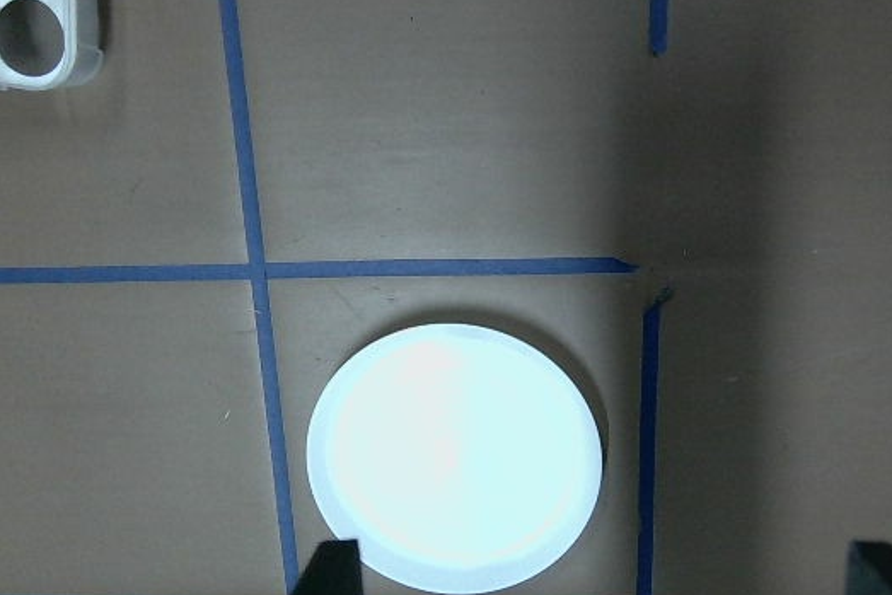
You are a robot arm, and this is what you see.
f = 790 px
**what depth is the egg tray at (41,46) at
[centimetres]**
That's 43.7cm.

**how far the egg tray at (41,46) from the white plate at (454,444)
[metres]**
About 0.327m, straight-line.

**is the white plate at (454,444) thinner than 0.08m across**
no

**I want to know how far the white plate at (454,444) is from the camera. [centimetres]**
Somewhere near 49.6cm.

